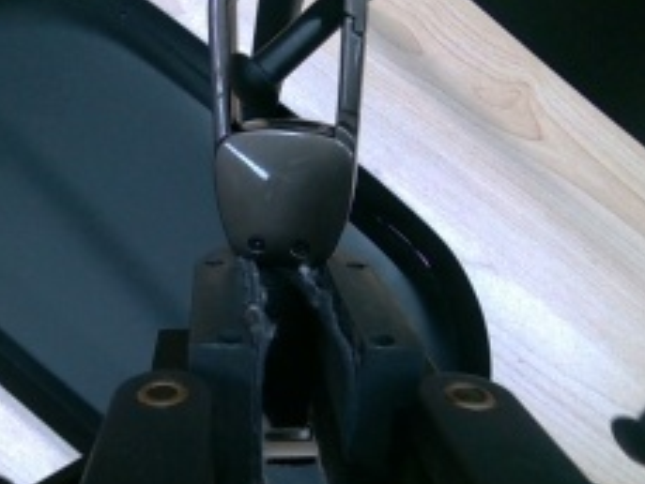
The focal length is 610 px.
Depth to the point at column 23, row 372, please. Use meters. Roughly 0.239 meters.
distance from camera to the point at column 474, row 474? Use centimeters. I'd say 6.2 centimeters.
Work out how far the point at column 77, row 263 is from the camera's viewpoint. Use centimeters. Depth: 25.1 centimeters.
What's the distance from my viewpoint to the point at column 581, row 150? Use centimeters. About 30.1 centimeters.
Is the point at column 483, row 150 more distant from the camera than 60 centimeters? No
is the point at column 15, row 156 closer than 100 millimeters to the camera No
